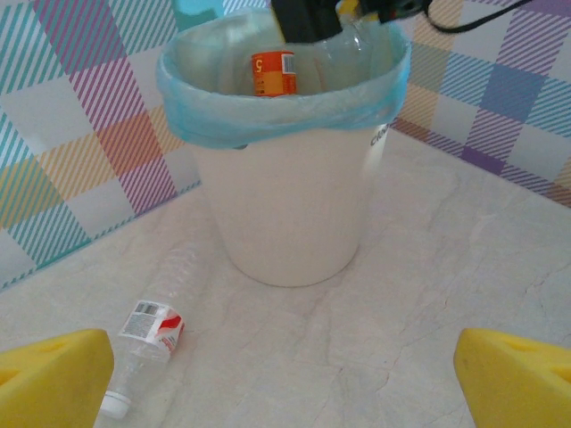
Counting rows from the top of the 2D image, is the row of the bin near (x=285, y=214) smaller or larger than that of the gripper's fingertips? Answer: Smaller.
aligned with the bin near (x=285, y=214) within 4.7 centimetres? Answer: Nope.
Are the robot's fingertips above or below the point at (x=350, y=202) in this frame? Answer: Below.
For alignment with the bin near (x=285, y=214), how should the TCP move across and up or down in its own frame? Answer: 0.6 centimetres right and 9.5 centimetres down.
